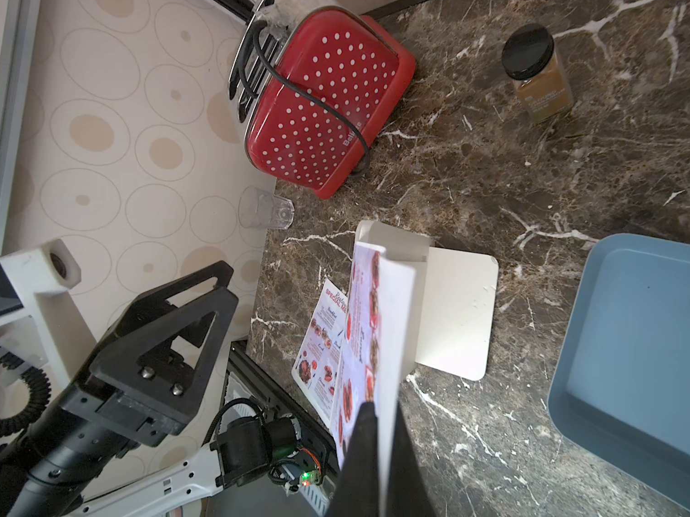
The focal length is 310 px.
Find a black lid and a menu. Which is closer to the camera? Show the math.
Black lid: at (528, 49), depth ≈ 27.7 cm
Menu: at (315, 368), depth ≈ 58.0 cm
Depths: 27.7 < 58.0
Closer to the camera: black lid
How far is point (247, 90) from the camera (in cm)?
41.7
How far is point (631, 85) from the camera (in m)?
0.312
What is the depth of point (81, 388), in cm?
18.0
